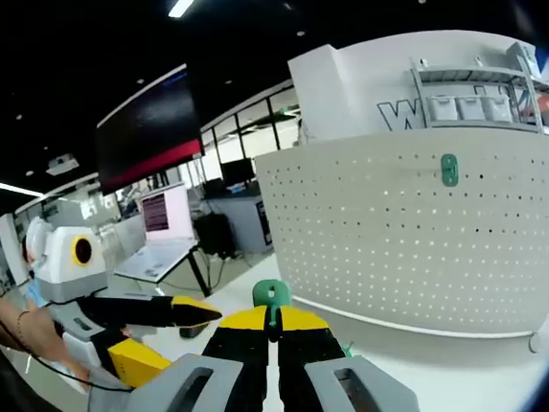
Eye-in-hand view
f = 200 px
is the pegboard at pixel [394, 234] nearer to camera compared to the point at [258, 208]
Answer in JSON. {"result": true}
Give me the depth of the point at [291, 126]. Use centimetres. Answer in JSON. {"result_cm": 374.0}
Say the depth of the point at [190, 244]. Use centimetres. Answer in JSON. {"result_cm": 72.5}
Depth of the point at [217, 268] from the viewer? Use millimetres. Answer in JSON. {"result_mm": 2466}
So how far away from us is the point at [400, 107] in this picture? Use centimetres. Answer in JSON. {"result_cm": 199.9}
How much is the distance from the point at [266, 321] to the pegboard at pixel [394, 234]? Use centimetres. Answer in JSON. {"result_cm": 27.3}
